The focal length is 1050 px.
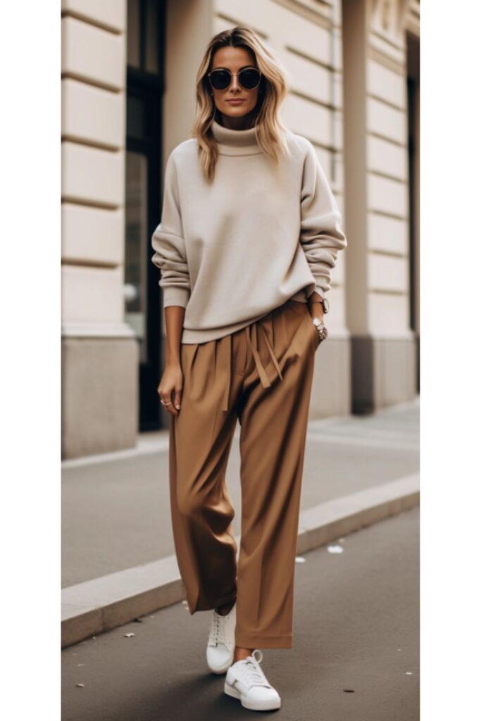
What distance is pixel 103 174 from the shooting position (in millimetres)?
8500

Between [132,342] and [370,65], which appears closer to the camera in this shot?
[132,342]

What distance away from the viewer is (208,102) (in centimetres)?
314

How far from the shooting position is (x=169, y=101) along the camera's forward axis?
34.1ft

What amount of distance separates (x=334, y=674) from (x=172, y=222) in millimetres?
1613

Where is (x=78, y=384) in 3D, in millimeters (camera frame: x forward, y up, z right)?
(8023, -181, -1240)

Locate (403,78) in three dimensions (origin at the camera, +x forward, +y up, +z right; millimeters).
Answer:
(13211, 3556, 2051)

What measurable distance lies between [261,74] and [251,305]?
26.9 inches

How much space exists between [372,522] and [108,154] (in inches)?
153

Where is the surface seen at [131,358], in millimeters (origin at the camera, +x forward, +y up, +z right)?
(8641, 15, -900)

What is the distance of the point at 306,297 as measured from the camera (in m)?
3.19

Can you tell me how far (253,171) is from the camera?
3096mm

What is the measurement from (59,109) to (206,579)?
1.58 m

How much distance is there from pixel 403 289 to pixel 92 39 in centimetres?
647

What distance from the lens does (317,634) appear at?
13.4 ft

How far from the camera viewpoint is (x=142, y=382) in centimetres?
1017

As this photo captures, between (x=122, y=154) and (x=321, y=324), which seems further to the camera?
(x=122, y=154)

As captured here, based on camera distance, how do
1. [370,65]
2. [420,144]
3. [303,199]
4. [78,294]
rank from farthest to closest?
[370,65], [78,294], [303,199], [420,144]

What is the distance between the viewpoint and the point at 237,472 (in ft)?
25.8

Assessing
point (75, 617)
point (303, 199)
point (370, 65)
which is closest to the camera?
point (303, 199)

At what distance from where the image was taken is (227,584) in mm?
3352

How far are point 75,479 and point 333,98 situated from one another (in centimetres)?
669

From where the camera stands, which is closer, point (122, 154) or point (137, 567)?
point (137, 567)
